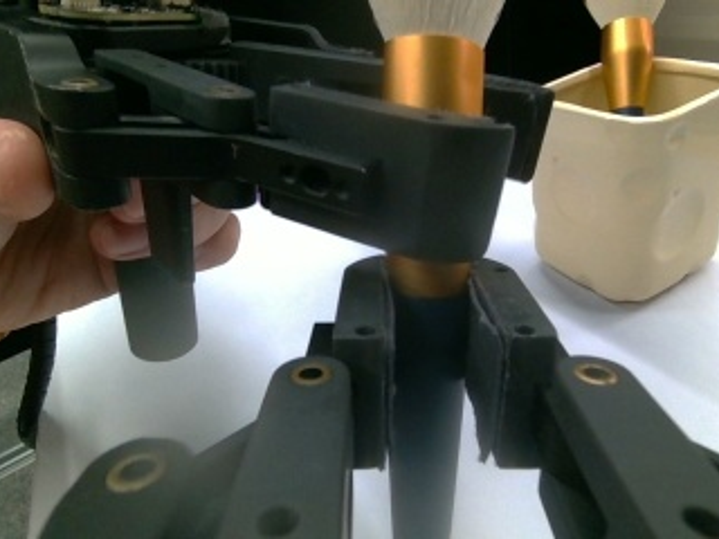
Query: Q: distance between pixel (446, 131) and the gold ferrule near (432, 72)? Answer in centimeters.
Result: 1.3 cm
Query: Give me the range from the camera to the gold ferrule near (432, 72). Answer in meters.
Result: 0.074 m
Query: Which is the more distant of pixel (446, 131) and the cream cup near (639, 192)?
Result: the cream cup near (639, 192)
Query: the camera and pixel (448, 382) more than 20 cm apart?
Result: no
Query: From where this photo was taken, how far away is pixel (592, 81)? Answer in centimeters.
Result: 26.8 cm
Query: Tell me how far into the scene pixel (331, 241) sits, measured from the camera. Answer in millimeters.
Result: 392 mm
